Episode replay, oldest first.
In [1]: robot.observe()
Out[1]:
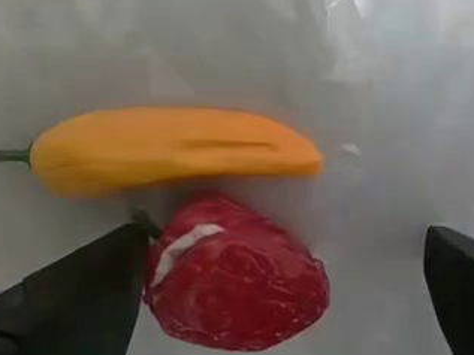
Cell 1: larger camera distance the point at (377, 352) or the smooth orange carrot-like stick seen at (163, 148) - the point at (377, 352)
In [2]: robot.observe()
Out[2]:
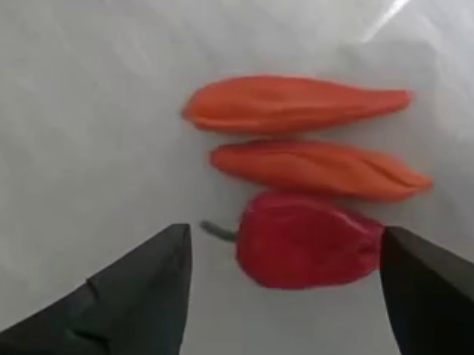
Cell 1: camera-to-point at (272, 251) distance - 9.2 cm
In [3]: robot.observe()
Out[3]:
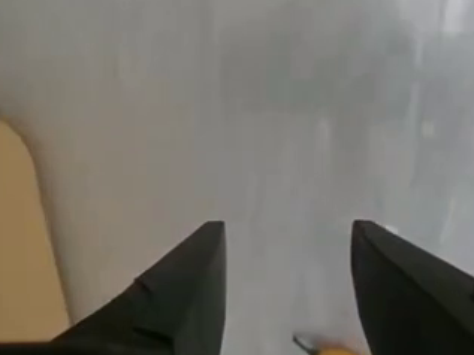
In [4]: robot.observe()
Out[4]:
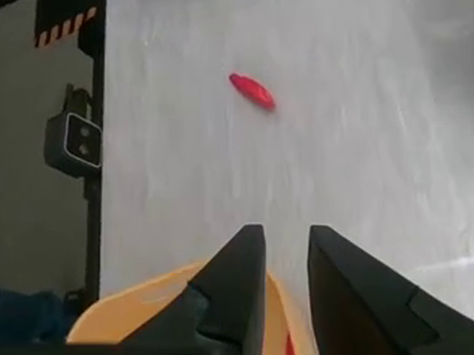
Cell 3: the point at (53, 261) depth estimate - 24.0 cm
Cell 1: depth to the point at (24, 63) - 9.7 cm
